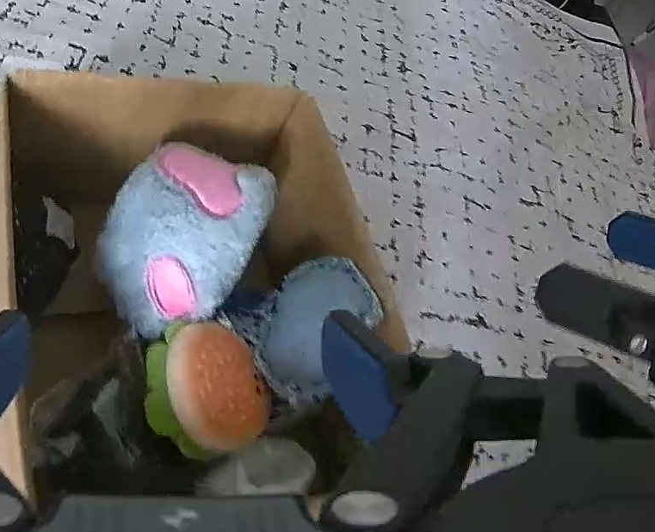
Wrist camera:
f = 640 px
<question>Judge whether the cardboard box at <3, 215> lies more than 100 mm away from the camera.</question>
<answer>yes</answer>
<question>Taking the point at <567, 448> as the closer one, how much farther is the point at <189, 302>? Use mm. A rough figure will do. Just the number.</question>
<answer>190</answer>
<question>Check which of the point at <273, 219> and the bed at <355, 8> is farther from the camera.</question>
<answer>bed at <355, 8></answer>
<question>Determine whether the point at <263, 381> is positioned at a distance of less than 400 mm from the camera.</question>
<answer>yes</answer>
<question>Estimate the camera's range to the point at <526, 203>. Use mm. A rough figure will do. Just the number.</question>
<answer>514</answer>
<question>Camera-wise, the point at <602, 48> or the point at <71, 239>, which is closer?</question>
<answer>point at <71, 239></answer>
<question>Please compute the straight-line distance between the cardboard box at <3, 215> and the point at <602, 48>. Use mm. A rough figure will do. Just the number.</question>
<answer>834</answer>
